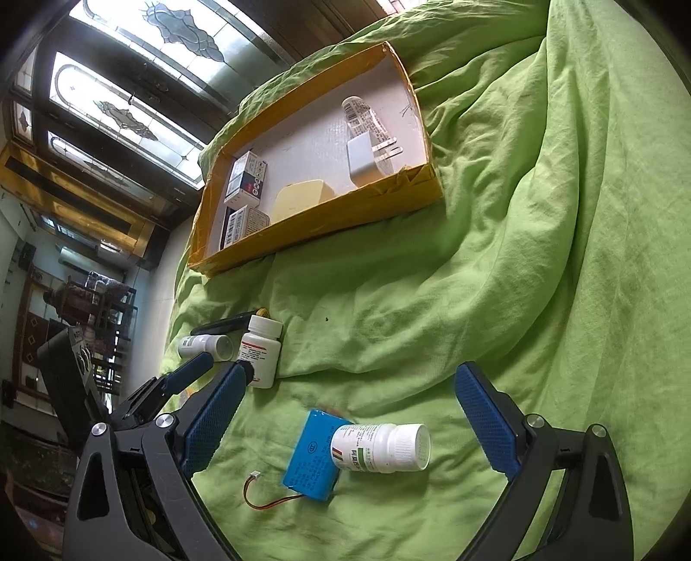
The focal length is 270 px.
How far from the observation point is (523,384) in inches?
4.67

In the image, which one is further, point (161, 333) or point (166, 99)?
point (161, 333)

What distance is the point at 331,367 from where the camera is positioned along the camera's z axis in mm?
187

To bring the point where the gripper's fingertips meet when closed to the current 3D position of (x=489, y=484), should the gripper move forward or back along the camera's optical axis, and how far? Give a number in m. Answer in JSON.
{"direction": "back", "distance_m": 0.022}

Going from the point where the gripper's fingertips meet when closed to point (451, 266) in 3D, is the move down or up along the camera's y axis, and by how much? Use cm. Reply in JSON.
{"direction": "up", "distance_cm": 5.3}

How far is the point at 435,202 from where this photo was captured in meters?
0.177

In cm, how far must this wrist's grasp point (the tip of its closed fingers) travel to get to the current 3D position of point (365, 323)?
5.3

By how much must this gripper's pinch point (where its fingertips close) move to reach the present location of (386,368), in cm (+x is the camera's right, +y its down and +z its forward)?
(2.4, 1.4, 3.8)

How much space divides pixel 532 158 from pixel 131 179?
7.824 feet

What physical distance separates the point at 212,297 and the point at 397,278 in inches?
9.26

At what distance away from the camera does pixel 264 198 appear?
29.7 centimetres

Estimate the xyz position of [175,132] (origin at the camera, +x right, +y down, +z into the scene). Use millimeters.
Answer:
(-996, -922, 1092)

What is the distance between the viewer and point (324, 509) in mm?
145

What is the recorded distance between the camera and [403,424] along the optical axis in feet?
0.495

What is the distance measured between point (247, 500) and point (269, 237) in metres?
0.243

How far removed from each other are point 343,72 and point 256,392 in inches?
14.81

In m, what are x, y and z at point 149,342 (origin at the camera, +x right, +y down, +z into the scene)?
(-1.706, 0.443, 1.790)

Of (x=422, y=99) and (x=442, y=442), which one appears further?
(x=422, y=99)

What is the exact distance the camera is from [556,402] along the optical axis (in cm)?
9.7

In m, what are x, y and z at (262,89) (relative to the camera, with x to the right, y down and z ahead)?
(-0.191, -0.455, 0.447)

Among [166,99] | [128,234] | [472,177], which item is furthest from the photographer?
[128,234]

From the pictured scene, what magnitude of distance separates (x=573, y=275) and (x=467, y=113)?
16.0 cm

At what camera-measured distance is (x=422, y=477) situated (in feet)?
0.432

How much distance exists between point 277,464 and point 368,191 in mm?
215

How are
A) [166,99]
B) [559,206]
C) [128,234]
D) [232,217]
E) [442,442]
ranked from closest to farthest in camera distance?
[559,206], [442,442], [232,217], [166,99], [128,234]

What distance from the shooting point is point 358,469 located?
13.2 centimetres

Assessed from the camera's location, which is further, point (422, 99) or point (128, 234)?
point (128, 234)
